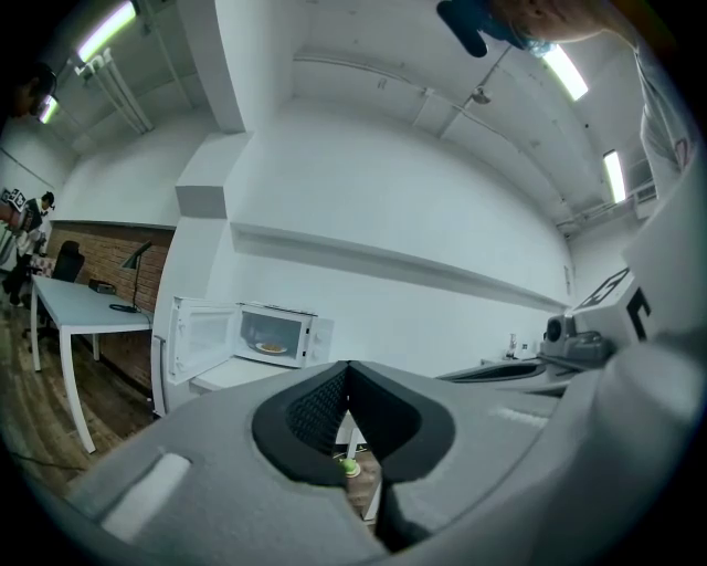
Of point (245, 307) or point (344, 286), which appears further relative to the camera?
point (344, 286)

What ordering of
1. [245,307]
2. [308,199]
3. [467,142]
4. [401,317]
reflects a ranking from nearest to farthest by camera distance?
[245,307], [308,199], [401,317], [467,142]

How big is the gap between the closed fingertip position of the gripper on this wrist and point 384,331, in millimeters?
1096

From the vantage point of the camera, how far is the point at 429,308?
1.24 metres

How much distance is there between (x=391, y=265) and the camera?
123.1 centimetres

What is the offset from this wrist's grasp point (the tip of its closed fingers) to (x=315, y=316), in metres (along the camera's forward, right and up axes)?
(0.611, -0.174, -0.104)

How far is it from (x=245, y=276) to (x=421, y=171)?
65.90 inches

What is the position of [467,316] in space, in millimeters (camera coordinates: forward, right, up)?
(1305, 1031, -318)

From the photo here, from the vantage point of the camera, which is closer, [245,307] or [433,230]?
[245,307]

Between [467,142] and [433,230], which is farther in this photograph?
[467,142]

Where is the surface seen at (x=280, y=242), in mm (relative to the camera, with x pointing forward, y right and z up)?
(1098, -509, 271)

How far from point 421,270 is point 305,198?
1014 millimetres

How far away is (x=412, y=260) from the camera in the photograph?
1.19 meters

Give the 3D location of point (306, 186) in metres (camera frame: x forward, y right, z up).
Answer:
(1.036, -0.318, 0.655)

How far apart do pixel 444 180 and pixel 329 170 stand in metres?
1.09

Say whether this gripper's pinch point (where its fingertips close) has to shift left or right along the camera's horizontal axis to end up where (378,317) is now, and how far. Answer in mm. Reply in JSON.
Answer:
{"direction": "right", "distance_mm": 172}

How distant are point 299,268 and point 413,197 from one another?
3.377ft

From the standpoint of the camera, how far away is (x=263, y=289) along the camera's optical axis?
40.45 inches

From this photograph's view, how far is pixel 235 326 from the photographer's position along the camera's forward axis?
637 millimetres

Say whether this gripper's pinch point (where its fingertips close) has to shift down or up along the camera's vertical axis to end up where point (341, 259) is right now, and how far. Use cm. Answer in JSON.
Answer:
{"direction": "up", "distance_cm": 21.0}

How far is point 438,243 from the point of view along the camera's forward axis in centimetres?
117.0

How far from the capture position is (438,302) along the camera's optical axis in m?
1.26

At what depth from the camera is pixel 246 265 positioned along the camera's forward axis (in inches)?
40.46

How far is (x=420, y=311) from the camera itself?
1219 millimetres

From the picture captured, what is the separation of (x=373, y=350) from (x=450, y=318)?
27.86 inches

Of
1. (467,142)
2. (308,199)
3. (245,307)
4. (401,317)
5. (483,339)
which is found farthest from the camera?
(467,142)

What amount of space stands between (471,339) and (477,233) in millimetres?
977
